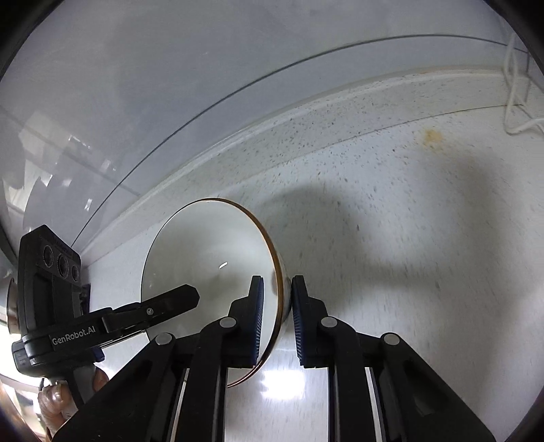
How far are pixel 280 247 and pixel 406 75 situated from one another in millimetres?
234

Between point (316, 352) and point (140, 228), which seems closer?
point (316, 352)

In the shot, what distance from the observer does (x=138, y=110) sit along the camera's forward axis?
0.162m

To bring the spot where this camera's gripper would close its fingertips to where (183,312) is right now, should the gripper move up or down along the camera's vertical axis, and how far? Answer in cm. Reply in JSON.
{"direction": "down", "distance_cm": 3.4}

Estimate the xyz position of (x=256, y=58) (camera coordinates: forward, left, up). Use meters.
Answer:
(0.138, 0.014, 0.150)

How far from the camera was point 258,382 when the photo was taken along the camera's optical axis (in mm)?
161

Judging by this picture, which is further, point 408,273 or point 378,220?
point 378,220

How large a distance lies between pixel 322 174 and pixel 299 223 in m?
0.058

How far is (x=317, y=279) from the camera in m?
0.176

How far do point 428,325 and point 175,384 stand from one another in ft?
0.557

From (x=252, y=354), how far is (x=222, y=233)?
11.0cm

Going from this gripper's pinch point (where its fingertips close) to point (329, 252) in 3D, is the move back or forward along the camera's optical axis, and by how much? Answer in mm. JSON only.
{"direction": "forward", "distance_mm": 50}

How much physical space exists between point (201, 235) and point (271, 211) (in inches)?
3.30

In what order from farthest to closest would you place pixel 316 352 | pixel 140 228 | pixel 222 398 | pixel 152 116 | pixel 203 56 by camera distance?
pixel 140 228, pixel 152 116, pixel 203 56, pixel 316 352, pixel 222 398

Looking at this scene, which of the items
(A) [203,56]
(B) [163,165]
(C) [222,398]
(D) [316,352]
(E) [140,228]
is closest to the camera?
(C) [222,398]

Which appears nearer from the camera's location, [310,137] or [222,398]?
[222,398]

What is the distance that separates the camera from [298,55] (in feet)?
0.449

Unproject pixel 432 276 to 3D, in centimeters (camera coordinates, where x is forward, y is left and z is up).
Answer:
(12.7, -12.9, -3.8)

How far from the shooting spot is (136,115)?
0.545 feet

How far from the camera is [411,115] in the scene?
0.173 metres

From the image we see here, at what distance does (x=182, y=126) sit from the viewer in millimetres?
198

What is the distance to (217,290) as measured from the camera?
0.177 m

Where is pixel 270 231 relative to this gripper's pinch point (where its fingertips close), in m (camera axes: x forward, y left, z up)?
(0.085, 0.002, 0.034)

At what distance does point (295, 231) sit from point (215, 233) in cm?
7.7

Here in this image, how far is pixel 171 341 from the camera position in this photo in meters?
0.069

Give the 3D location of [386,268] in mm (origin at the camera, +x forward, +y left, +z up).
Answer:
(151, -94, -32)

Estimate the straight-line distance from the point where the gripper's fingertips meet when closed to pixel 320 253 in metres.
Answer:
0.069
